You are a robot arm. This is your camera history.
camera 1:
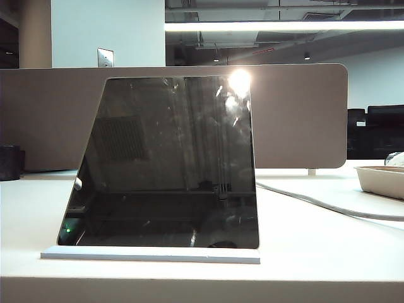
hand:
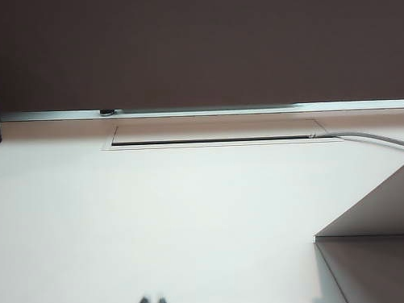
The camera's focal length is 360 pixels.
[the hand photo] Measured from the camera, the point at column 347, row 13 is 25.5 inches away.
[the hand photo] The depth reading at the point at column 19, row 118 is 27.1 inches.
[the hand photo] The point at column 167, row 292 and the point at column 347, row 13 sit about 22.3 inches from each other.
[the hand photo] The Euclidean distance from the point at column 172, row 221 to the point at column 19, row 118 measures 17.8 inches.
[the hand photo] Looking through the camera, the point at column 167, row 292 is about 11.9 inches away.
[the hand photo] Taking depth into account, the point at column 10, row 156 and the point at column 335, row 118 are 22.1 inches apart.
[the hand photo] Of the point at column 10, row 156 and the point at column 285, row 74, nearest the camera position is the point at column 10, row 156.
